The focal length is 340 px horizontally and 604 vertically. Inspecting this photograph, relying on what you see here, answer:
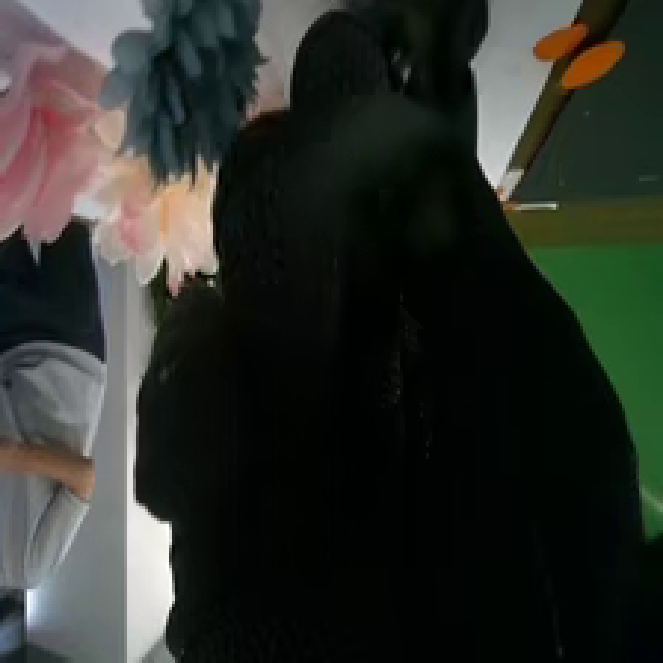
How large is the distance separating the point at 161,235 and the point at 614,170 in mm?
224

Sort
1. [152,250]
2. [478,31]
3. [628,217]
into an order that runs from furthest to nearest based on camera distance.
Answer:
[628,217], [152,250], [478,31]

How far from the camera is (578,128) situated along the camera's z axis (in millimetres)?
133

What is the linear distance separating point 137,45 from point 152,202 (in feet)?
0.321

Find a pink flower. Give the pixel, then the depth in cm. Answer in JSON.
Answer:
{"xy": [45, 134], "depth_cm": 10.2}

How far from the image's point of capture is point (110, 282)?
269.3 centimetres

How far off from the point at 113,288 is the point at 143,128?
124.96 inches

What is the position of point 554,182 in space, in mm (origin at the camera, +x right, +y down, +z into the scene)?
(122, -46, 183)

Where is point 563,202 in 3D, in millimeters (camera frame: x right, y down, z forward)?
(148, -46, 214)

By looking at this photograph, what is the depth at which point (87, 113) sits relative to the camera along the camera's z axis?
111mm

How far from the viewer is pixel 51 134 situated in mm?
103

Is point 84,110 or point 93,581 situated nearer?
point 84,110

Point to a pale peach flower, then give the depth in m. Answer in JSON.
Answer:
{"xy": [170, 223], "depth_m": 0.155}

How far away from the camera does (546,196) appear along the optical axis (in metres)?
0.204

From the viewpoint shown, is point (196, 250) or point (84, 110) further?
point (196, 250)

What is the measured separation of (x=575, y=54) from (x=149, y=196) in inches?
6.30

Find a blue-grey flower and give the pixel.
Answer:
(184, 81)

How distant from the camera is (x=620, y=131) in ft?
0.445

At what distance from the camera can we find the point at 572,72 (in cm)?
10.3

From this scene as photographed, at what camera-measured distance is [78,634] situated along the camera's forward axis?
2823mm
